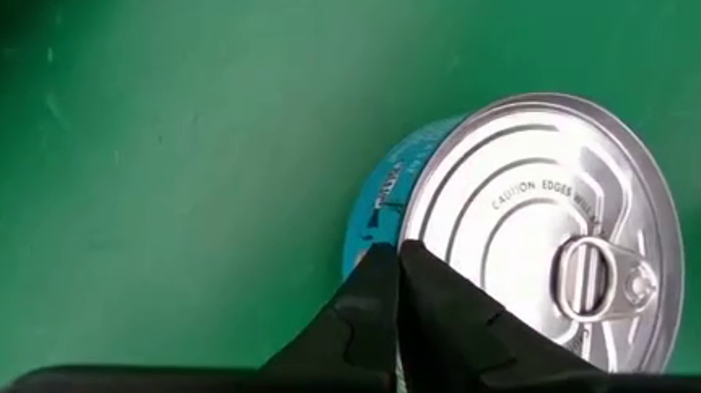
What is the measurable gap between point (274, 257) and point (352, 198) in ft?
0.096

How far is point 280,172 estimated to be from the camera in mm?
159

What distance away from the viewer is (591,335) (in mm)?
128

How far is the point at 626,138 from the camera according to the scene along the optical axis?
0.132m

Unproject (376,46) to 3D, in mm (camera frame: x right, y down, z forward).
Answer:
(8, -49, 170)

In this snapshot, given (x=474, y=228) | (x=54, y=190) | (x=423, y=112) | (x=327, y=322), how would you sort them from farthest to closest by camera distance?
1. (x=423, y=112)
2. (x=54, y=190)
3. (x=474, y=228)
4. (x=327, y=322)

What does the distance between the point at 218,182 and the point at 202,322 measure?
0.133 feet

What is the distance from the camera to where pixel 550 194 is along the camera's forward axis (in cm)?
12.5

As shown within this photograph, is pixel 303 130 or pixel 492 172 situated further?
pixel 303 130

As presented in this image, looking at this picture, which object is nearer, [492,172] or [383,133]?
[492,172]

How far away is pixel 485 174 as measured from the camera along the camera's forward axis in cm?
11.8

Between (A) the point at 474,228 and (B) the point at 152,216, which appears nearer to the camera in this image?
(A) the point at 474,228

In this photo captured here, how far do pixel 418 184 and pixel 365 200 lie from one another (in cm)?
2.4

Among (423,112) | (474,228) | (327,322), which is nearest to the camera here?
(327,322)

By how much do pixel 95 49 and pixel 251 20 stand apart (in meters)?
0.048

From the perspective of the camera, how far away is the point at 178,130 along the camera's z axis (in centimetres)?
15.5

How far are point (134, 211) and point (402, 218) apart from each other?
83 millimetres

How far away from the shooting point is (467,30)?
176 mm

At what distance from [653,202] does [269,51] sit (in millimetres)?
116

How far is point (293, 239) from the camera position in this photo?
15.7cm

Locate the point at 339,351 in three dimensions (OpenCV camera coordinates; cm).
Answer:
(-0.1, 1.9, 6.4)

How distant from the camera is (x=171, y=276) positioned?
0.150m

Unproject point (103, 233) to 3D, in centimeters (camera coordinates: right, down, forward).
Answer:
(-7.0, 1.0, 14.8)
